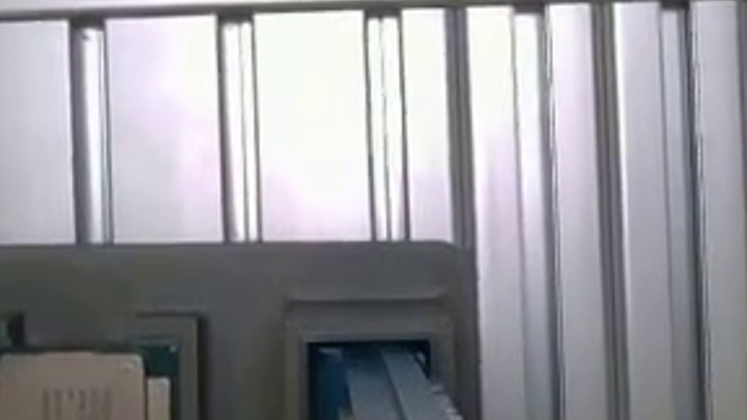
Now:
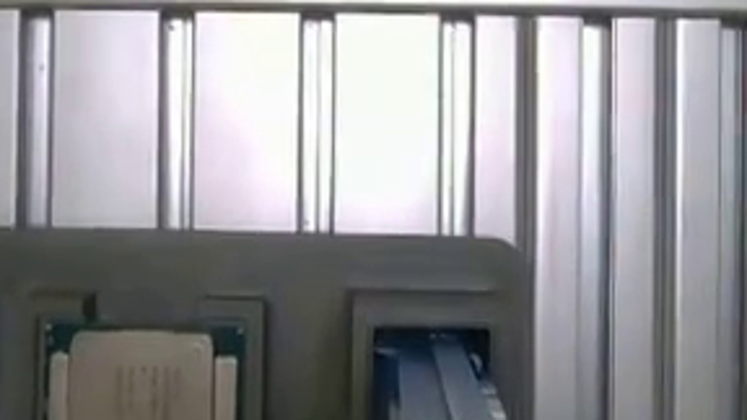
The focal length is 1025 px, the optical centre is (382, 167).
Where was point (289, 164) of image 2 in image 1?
[213, 172]
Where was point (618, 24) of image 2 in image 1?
[552, 11]
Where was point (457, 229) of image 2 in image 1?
[394, 233]
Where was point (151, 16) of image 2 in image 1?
[60, 26]
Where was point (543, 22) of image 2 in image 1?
[472, 12]
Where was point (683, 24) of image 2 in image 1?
[620, 8]
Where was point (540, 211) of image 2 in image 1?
[480, 210]
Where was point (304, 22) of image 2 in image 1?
[222, 24]
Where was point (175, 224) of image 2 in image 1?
[95, 238]
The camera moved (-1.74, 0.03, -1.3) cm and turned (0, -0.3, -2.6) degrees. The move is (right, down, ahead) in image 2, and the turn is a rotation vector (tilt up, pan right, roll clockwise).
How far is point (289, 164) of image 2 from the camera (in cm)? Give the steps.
In image 1: (213, 172)
Lens distortion: small
Without the rotation = (213, 172) rotated by (0, 0.3, 2.6) degrees = (218, 164)
Disparity in x = 218 - 289 = -71 px
Pixels from centre = 218 - 382 = -164 px
Depth = (focal length * move right - pixels from centre * move ahead) / disparity = (1025 * (-1.74) - (-164) * (-1.3)) / (-71) = (-1783.5 - 213.2) / (-71) = -1996.7 / (-71) = 28.1 cm
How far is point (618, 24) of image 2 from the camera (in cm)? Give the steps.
In image 1: (552, 11)
Lens distortion: small
Without the rotation = (552, 11) rotated by (0, 0.3, 2.6) degrees = (564, 19)
Disparity in x = 564 - 618 = -54 px
Pixels from centre = 564 - 382 = 182 px
Depth = (focal length * move right - pixels from centre * move ahead) / disparity = (1025 * (-1.74) - 182 * (-1.3)) / (-54) = (-1783.5 - (-236.6)) / (-54) = -1546.9 / (-54) = 28.6 cm
